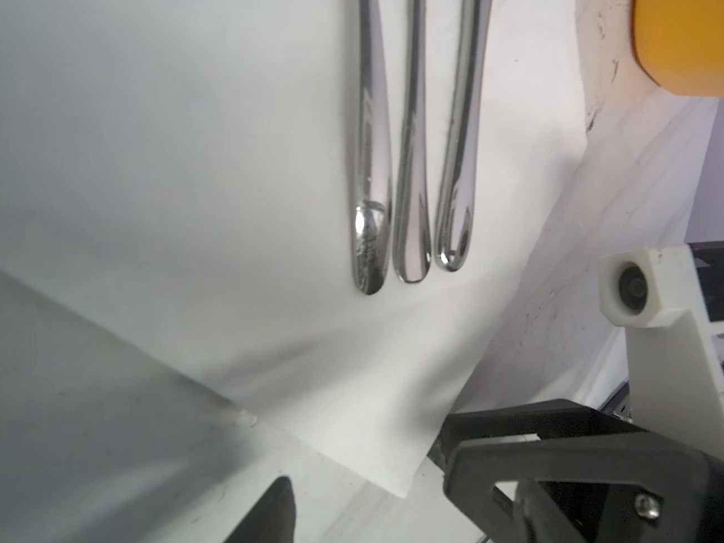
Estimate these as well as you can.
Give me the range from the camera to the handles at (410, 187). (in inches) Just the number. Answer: 4.8
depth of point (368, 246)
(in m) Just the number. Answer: 0.115
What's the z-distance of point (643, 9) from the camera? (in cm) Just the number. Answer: 20.0
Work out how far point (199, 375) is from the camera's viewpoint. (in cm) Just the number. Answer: 9.3
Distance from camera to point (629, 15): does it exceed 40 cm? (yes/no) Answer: No.
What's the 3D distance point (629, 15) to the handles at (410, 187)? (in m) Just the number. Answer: 0.196
